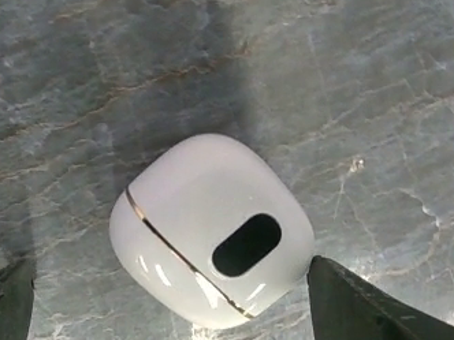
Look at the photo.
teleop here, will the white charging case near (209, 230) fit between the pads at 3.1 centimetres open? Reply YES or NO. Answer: NO.
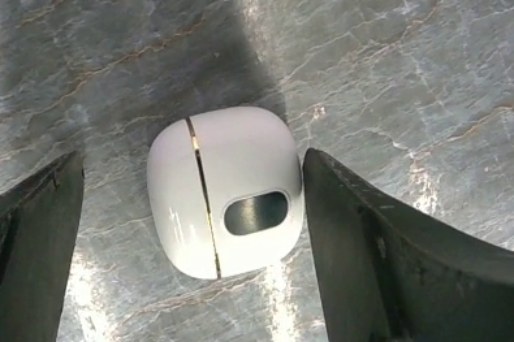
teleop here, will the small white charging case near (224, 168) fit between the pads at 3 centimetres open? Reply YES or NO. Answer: NO.
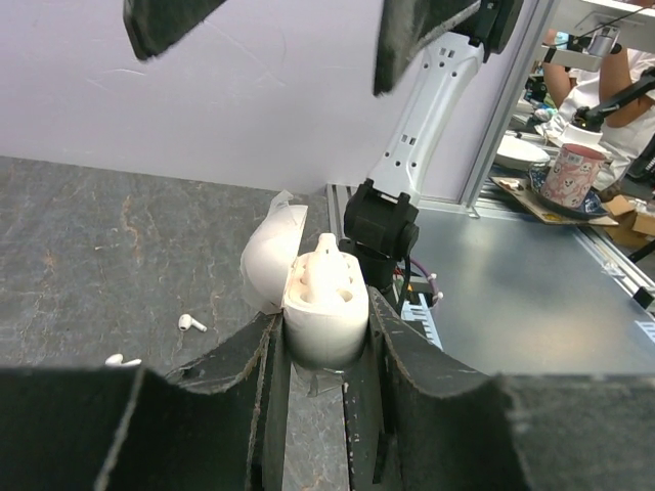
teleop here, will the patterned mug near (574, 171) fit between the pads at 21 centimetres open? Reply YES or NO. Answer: YES.
